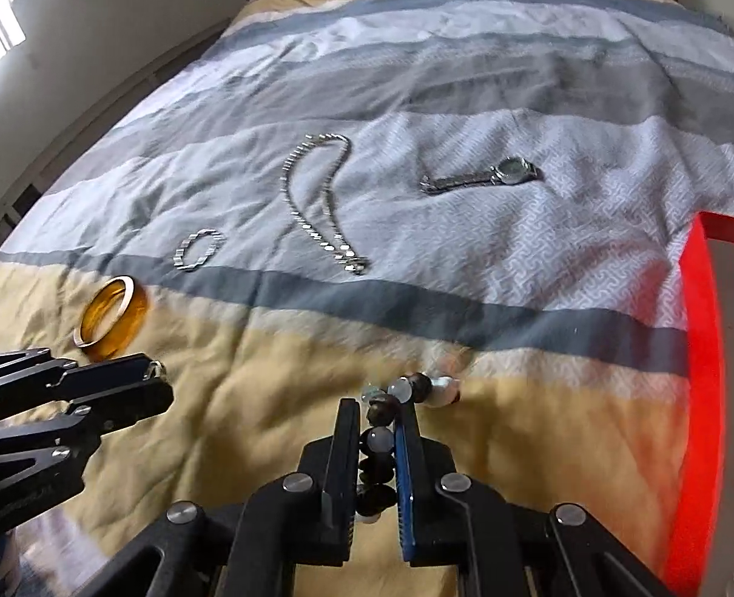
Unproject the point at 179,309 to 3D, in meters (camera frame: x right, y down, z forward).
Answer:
(-0.125, 0.006, 0.228)

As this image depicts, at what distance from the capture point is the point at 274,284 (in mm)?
214

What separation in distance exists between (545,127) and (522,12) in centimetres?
47.7

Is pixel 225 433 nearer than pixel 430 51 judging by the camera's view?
Yes

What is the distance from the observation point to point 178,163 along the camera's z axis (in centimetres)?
38.5

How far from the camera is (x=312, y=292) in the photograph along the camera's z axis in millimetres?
201

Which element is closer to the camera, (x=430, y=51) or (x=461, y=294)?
(x=461, y=294)

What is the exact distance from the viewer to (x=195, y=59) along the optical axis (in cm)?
157.9

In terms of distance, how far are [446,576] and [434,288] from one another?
12.9cm

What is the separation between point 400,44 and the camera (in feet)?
1.49

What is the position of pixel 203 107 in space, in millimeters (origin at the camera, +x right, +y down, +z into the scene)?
(-275, -323, 527)

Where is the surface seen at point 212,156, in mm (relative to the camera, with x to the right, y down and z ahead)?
(-164, -151, 355)

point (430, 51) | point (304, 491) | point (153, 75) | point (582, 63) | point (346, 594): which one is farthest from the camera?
point (153, 75)

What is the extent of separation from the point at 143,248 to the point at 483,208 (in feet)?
0.91

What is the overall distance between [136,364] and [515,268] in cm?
19.9

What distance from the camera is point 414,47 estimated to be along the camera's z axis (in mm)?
426

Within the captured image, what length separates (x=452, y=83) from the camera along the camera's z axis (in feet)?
1.02

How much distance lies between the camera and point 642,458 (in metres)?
0.10

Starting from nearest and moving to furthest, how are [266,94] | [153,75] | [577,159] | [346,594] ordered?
[346,594], [577,159], [266,94], [153,75]

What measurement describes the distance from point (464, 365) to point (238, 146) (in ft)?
1.05

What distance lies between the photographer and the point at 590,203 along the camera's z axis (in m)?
0.18

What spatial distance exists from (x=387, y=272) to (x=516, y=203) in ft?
0.28

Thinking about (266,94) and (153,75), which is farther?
(153,75)
